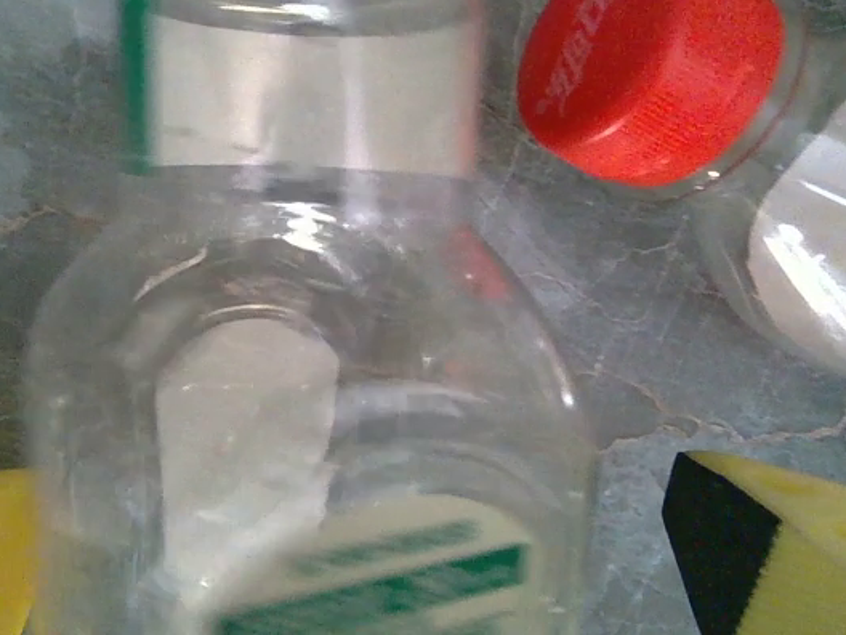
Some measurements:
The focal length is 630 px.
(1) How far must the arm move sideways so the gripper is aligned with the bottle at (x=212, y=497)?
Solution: 2.0 cm to the left
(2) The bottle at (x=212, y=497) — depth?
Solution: 8.6 cm
